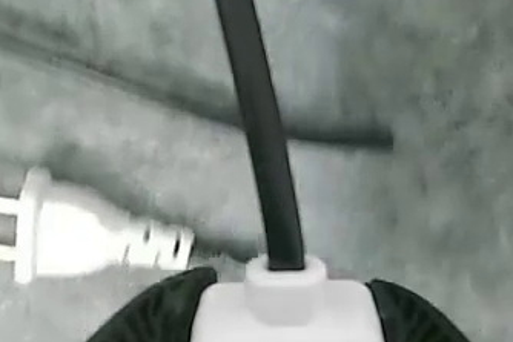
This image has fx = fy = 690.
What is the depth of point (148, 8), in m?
0.145
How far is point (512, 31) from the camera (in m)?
0.146
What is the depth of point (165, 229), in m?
0.161
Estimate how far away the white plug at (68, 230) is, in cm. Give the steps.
Actual size ≈ 2.2 cm
Edges: (65, 183), (72, 275)
Size in pixels = √((72 - 65)² + (275 - 183)²) = 92 px
Depth = focal length × actual size / size in pixels = 690 × 2.2 / 92 = 16.5 cm
